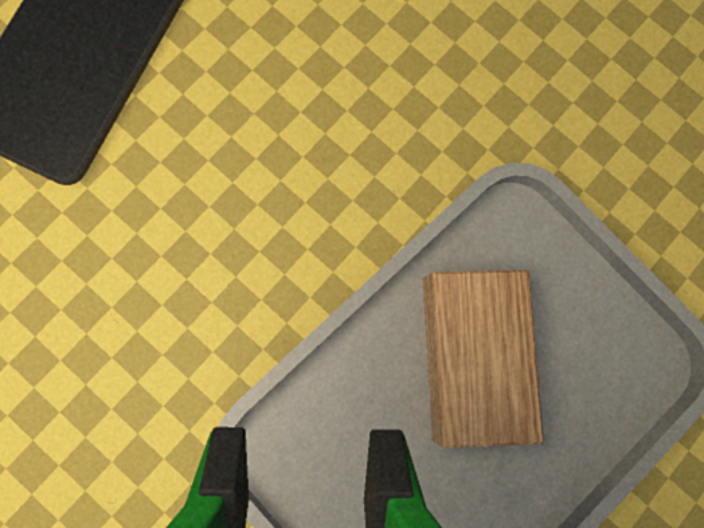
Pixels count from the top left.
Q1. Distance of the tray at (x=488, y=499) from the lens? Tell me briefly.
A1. Close to 27.3 cm.

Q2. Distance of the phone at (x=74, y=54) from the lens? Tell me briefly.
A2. Close to 28.4 cm.

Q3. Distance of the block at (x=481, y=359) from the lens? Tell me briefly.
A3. Close to 25.9 cm.

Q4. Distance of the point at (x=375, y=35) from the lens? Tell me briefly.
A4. Close to 30.8 cm.

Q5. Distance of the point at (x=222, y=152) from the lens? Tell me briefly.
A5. Close to 29.1 cm.

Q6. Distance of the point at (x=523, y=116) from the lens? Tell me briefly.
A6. Close to 30.9 cm.

